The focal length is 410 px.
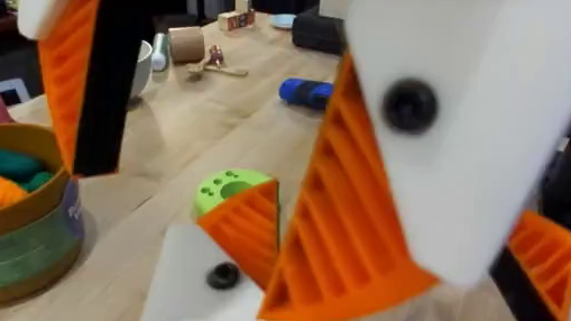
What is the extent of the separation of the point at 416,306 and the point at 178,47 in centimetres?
59.3

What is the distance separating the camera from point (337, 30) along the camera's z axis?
80.3 cm

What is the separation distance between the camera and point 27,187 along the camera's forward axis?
0.332 meters

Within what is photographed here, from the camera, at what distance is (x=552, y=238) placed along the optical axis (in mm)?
181

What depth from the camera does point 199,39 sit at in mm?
746

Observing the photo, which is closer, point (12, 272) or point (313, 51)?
point (12, 272)

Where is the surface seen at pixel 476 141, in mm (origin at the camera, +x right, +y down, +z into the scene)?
(35, -3, 77)

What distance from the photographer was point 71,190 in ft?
1.068

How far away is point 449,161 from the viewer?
0.267ft

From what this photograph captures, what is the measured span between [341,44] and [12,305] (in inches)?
26.77

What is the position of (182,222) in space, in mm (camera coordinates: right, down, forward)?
(-105, 63, 409)

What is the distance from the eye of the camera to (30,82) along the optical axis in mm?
2698

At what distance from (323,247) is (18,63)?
353.9cm

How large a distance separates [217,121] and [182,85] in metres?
0.142

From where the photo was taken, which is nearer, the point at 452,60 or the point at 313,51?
the point at 452,60

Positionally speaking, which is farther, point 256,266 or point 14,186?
point 14,186

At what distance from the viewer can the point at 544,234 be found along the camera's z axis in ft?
0.592

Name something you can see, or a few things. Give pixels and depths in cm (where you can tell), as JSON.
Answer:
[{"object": "bucket", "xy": [1, 242], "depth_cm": 28.1}, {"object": "white holder", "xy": [181, 299], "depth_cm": 10.1}, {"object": "bright green round disc", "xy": [231, 186]}, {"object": "white bowl", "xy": [145, 69]}, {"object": "blue screwdriver", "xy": [304, 91], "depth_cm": 61.5}]
